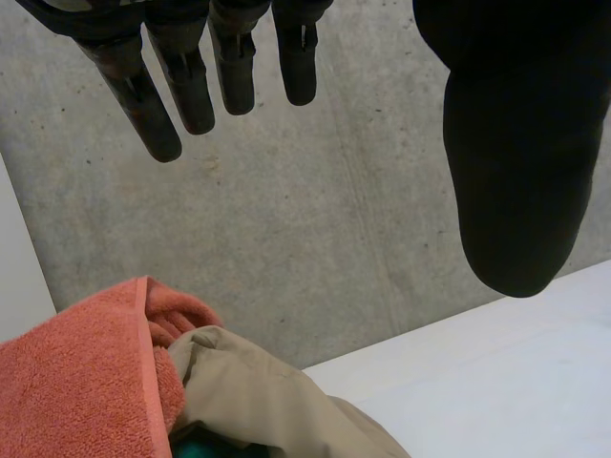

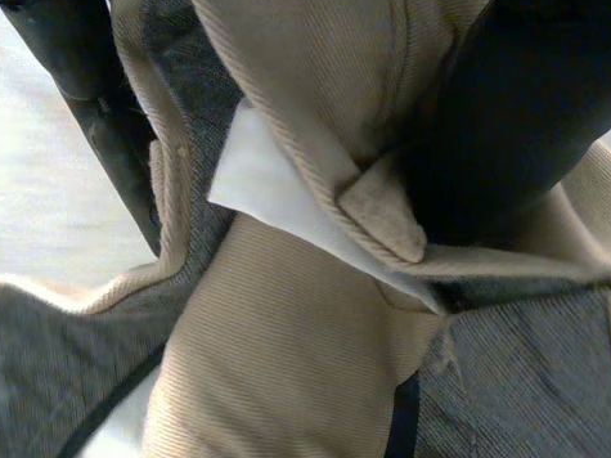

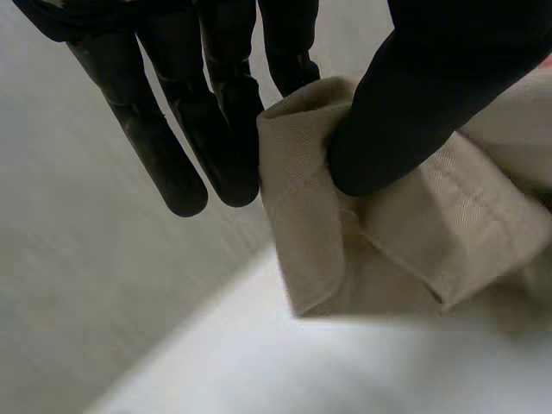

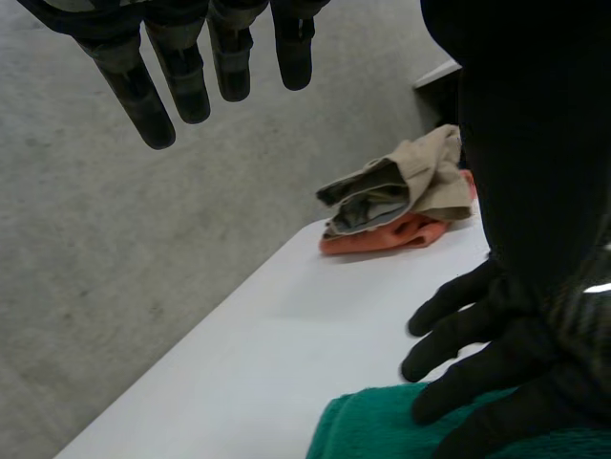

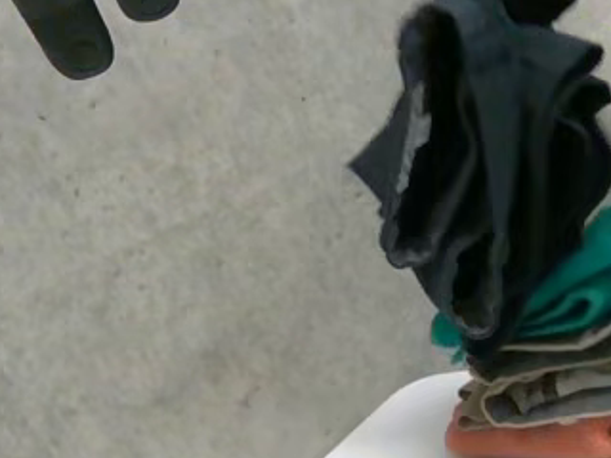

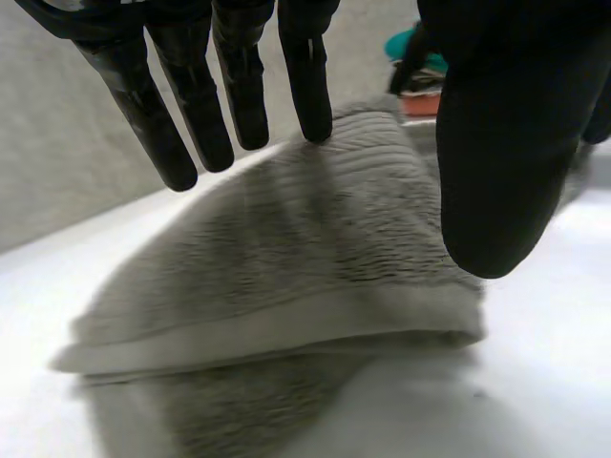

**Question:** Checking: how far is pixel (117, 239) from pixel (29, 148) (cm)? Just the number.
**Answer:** 28.7

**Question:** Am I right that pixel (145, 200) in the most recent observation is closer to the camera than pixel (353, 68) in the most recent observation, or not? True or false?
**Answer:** true

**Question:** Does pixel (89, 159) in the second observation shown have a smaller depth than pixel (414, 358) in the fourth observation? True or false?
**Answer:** false

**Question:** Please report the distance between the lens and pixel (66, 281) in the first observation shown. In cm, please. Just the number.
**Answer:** 63.6

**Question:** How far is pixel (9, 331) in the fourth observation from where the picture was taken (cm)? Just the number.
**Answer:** 51.1

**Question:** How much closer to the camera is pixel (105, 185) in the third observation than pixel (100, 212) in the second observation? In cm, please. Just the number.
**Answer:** 7.8

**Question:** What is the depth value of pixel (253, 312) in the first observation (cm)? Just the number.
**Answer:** 68.6

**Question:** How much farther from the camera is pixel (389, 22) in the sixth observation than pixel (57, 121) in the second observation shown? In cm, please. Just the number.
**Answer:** 31.1

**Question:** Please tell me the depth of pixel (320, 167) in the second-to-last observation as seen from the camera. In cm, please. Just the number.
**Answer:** 95.2

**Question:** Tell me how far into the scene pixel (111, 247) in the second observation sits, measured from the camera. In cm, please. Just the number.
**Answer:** 57.2

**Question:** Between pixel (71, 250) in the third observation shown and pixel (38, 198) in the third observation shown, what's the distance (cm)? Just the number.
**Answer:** 8.4

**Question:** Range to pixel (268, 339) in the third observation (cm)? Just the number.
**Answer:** 38.4

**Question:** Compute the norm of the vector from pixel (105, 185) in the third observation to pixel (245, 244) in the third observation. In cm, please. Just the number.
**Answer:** 24.5

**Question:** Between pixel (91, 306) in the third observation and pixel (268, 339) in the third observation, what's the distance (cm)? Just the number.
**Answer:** 28.4

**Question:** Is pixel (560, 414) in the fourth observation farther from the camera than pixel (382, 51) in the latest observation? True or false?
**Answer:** false

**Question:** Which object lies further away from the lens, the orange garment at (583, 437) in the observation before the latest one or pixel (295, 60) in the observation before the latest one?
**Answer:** pixel (295, 60) in the observation before the latest one

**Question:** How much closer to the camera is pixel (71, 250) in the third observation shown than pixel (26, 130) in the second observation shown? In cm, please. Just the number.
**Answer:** 11.3

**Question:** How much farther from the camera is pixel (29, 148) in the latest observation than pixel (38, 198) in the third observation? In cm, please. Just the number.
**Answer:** 12.1

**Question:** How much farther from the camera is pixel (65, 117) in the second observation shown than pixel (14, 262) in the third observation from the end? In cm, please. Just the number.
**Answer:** 8.4

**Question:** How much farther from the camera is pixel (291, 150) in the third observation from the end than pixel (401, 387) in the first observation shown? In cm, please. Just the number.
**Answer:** 44.7

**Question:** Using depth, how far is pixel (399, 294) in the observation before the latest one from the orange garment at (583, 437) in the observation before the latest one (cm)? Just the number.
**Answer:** 47.8

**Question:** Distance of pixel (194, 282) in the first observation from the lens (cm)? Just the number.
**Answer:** 66.7

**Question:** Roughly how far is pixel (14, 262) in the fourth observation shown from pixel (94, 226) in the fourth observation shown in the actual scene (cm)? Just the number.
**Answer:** 11.9

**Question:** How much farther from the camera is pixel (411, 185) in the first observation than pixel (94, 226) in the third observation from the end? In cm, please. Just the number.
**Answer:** 10.9

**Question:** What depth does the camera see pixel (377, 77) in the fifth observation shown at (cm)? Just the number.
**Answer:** 107.8

